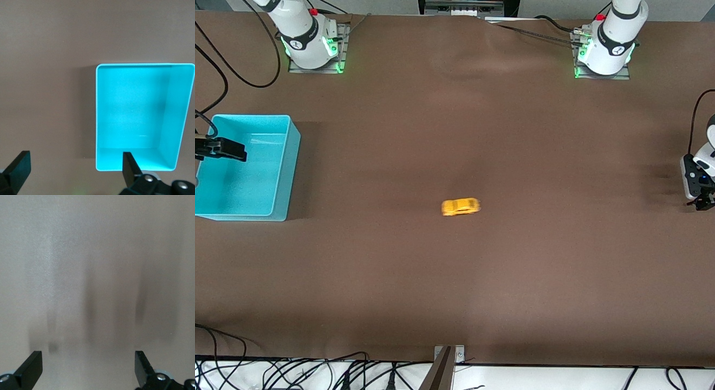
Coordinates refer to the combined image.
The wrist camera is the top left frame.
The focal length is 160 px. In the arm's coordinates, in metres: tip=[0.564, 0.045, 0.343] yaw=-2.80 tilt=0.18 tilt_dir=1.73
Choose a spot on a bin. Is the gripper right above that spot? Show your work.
Bin: at (184, 114)
Where the gripper would land: (86, 85)
Error right in the image ≈ 0.263 m
Error up in the image ≈ -0.060 m
Image right, in the arm's axes = (cos(yaw), sin(yaw)) = (cos(-2.80), sin(-2.80)) = (-0.942, -0.335)
Image up, in the arm's axes = (-sin(yaw), cos(yaw)) = (0.335, -0.942)
Move = error right · image right + error up · image up = 0.263 · (-0.942, -0.335) + (-0.060) · (0.335, -0.942) = (-0.268, -0.032) m
New position = tip + move = (0.564, 0.045) + (-0.268, -0.032) = (0.296, 0.013) m
Length of the move = √((-0.268)² + (-0.032)²) = 0.270 m
Lined up (within 0.02 m)? 0.270 ≥ 0.02, so no
